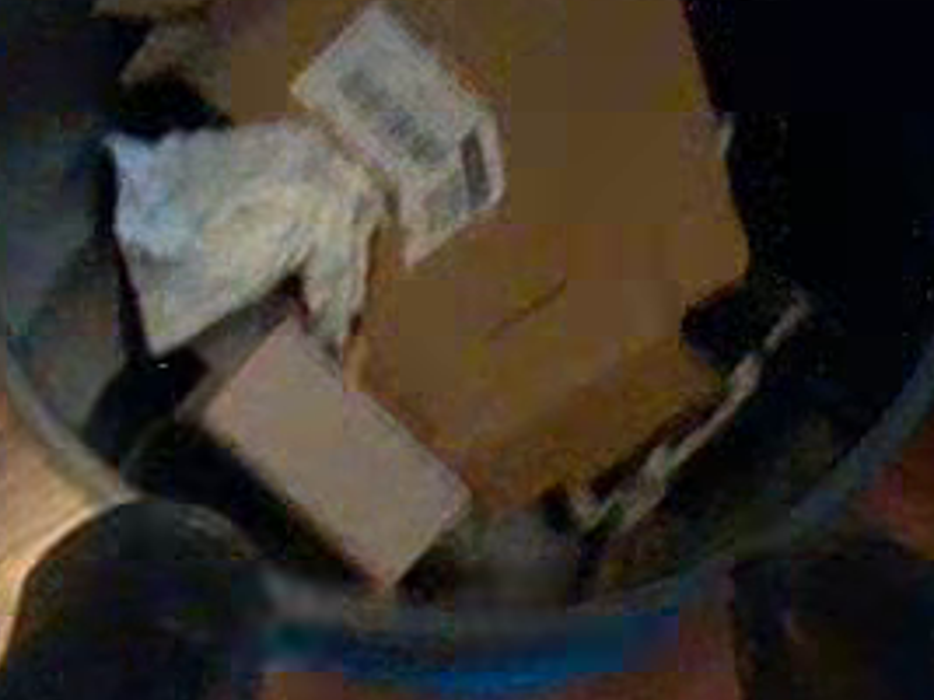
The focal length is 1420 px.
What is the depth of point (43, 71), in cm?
43.1
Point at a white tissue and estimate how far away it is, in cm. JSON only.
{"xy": [225, 215], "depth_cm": 51.5}
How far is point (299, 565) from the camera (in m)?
0.466
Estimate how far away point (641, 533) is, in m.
0.487
